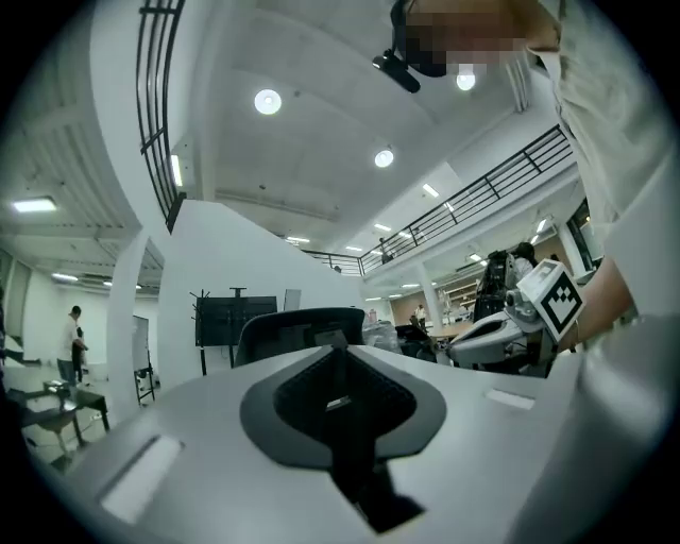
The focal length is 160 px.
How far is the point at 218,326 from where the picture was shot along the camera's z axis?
1755mm

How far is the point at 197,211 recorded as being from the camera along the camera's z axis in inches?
89.03

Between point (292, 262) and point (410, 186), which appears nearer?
point (292, 262)

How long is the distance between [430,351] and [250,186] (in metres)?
6.79

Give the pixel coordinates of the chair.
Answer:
[298, 323]

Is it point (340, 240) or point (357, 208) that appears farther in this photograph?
point (340, 240)

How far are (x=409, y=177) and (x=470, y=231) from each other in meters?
3.34

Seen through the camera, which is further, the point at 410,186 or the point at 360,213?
the point at 360,213

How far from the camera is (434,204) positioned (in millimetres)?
6756

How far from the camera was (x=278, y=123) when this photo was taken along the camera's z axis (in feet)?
10.80

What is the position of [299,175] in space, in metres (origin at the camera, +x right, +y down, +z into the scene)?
(-1.402, -3.180, 5.025)

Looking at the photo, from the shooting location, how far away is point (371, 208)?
6.91 metres

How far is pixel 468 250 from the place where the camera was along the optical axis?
14.129 feet

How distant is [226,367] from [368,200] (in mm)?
6913

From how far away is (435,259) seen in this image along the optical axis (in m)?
4.36

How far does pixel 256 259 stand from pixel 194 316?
4.428ft

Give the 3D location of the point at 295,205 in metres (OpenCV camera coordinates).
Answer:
(-1.805, -2.560, 6.259)

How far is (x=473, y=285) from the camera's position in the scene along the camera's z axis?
6.48 meters
